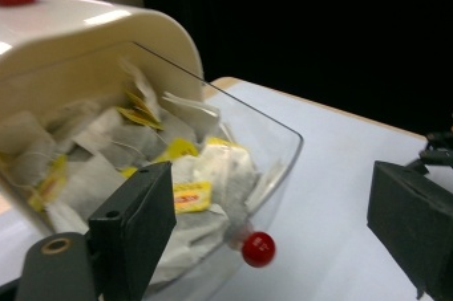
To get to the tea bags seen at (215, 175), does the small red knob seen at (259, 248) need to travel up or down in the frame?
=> Up.
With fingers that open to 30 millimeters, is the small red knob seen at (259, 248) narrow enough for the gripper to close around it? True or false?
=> True.
